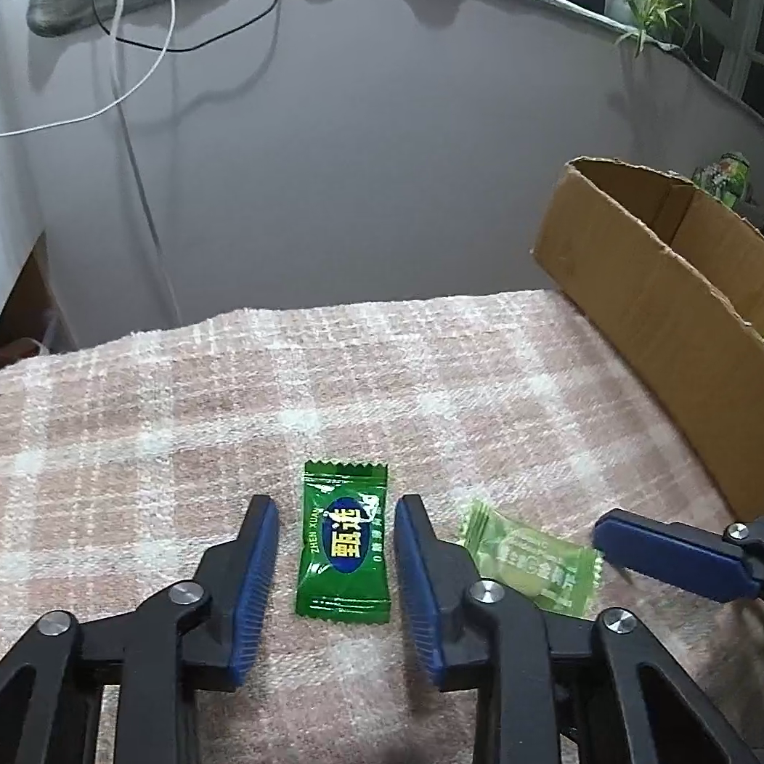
- farther one between the cardboard box and the light green packet at (x=556, y=574): The cardboard box.
- the dark green snack packet at (x=343, y=584) grip opening: 2.2 cm.
- the dark green snack packet at (x=343, y=584) distance from viewpoint: 10.7 cm.
